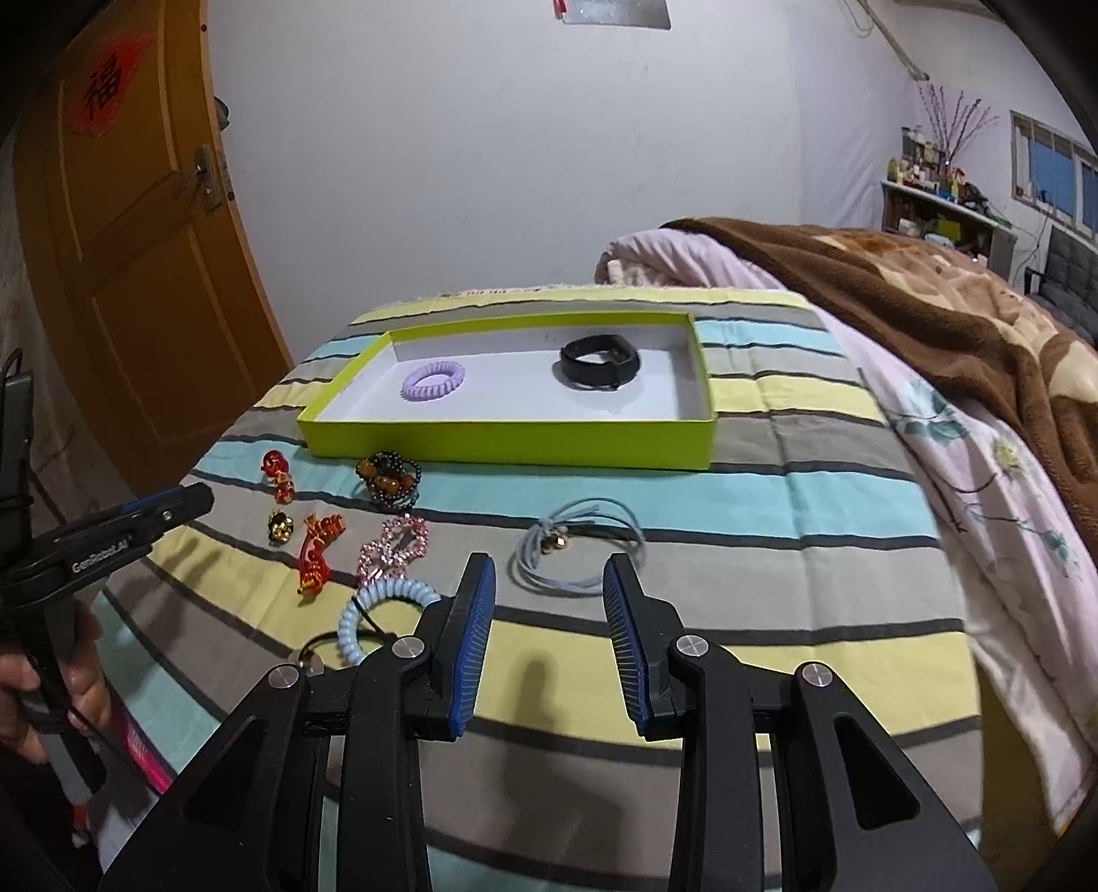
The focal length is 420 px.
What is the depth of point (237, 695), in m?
0.14
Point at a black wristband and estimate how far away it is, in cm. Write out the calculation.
Position in the image: (619, 370)
Endpoints: (561, 361), (640, 361)
Span in the image = 640 − 561 = 79 px
True span ≈ 5.8 cm
Depth = focal length × true span ÷ span in the image = 420 × 5.8 ÷ 79 = 30.8 cm
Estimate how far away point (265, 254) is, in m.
1.05
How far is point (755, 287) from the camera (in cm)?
49.2
